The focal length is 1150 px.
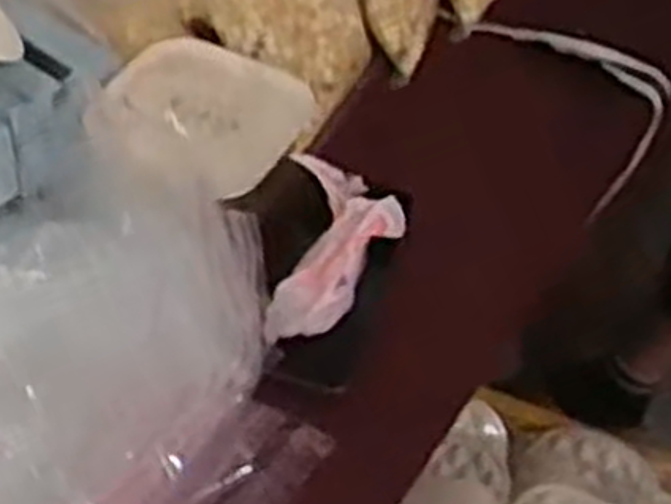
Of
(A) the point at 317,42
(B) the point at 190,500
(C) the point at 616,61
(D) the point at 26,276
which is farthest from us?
(C) the point at 616,61

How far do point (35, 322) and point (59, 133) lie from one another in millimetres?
131

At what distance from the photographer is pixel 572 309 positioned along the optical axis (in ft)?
4.848

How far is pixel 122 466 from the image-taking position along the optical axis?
50.3 centimetres

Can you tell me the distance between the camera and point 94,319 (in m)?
0.558

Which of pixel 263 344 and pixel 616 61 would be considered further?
pixel 616 61

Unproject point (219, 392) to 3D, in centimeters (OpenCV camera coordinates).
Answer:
(-5.3, 6.4, 52.4)

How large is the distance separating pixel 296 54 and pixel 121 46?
4.24 inches

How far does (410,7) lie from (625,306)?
0.722 metres

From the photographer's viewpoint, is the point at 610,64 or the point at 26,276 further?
the point at 610,64

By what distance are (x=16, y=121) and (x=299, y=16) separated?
0.638 feet

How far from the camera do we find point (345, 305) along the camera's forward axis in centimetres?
61.7

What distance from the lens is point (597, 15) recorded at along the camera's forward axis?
130.3 centimetres

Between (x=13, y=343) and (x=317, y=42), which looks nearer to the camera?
(x=13, y=343)

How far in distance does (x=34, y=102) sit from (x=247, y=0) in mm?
164

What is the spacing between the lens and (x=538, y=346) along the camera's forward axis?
1552mm

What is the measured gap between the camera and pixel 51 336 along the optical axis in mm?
552

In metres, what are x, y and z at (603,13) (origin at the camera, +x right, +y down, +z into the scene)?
(0.268, -0.241, 1.293)

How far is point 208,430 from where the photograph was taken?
1.682 ft

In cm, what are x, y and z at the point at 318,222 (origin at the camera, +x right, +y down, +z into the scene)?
(-1.1, -1.5, 64.9)

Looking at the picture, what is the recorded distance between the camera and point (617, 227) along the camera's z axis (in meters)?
1.343

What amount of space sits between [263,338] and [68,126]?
0.609 ft

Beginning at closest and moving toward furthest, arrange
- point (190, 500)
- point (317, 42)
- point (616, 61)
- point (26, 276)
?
point (190, 500) → point (26, 276) → point (317, 42) → point (616, 61)
